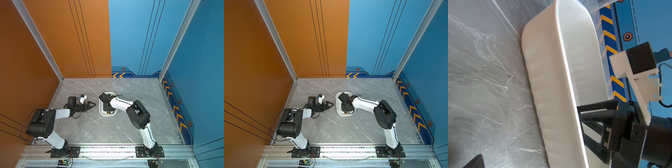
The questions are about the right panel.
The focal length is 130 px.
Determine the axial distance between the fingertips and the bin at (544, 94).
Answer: 77 mm from the fingertips.
